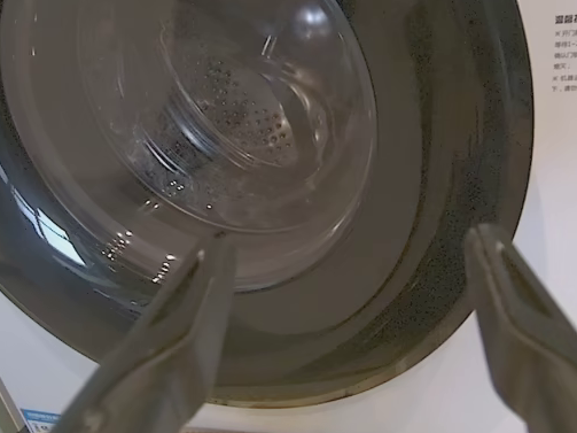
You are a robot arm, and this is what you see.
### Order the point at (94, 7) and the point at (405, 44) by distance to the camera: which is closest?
The point at (405, 44)

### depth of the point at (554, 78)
12.5 inches

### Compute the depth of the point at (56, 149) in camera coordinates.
18.7 inches

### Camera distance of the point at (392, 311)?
15.6 inches

